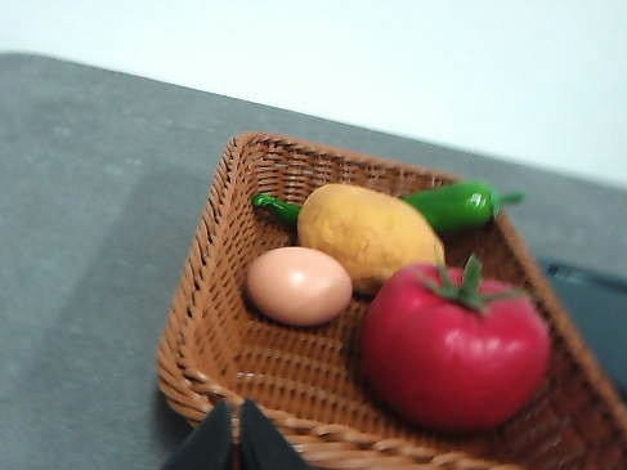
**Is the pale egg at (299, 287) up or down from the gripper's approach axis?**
down

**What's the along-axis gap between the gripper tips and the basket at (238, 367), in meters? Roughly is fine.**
0.15 meters

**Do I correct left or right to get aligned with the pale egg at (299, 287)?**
right

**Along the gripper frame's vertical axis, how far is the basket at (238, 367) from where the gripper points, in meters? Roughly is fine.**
down 0.07 meters

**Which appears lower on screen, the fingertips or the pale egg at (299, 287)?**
the fingertips

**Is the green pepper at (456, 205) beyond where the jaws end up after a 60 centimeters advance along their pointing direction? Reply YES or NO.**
NO

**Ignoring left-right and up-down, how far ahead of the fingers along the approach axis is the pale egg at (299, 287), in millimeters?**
181 millimeters

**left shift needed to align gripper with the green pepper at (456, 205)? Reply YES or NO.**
NO

